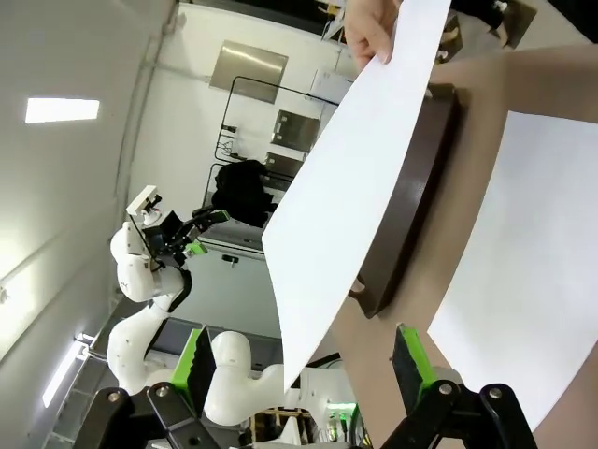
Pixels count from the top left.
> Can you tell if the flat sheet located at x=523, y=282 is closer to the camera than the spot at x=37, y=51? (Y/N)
Y
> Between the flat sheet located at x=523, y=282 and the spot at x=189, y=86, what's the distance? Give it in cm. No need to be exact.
Roughly 426 centimetres
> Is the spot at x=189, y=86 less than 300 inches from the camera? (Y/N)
Y
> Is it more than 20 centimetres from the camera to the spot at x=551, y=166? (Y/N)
Y
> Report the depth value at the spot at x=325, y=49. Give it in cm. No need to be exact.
Roughly 376 centimetres
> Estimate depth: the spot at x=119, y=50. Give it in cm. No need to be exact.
Roughly 266 centimetres
